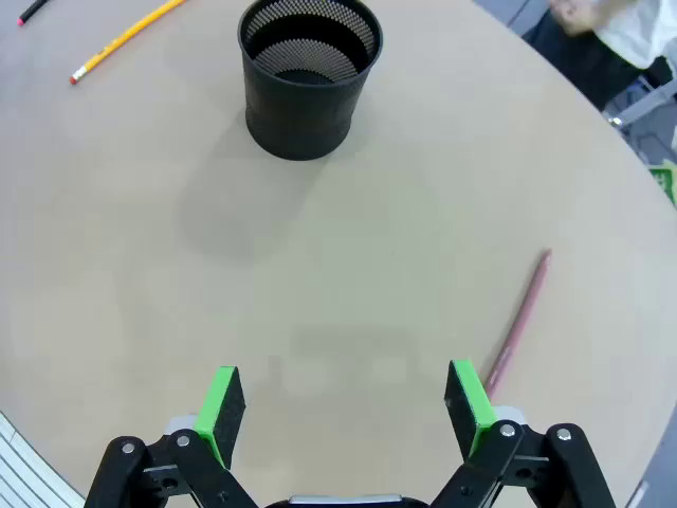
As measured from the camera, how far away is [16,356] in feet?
0.723

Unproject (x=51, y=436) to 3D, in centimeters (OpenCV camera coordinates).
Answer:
(-22.6, 13.3, 21.7)

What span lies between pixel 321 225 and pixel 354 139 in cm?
7.6

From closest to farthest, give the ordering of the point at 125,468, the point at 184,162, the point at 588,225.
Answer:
the point at 125,468 → the point at 184,162 → the point at 588,225

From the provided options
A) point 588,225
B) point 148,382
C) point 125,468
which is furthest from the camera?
point 588,225

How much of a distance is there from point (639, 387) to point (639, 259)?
138 millimetres

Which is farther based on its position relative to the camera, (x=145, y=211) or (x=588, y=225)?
(x=588, y=225)

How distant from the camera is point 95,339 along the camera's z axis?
0.776ft

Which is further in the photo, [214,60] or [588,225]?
[588,225]

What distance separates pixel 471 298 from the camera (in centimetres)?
28.6

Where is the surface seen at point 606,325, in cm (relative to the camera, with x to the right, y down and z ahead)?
(25.6, 5.7, 30.6)

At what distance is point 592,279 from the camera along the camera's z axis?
1.014 ft

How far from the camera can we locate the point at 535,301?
29.2 cm

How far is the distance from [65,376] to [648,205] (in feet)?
1.952

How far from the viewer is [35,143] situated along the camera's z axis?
0.245 metres

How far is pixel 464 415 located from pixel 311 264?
0.176 metres

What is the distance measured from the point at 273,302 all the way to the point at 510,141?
249 millimetres

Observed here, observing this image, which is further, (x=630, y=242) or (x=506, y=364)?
(x=630, y=242)

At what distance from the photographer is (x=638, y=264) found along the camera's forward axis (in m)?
0.324

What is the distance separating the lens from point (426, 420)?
0.876 ft

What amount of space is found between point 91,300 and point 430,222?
0.262 meters

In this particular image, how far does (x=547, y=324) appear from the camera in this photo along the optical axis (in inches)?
11.60

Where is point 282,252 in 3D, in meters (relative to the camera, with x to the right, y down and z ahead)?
(-0.041, -0.009, 0.268)
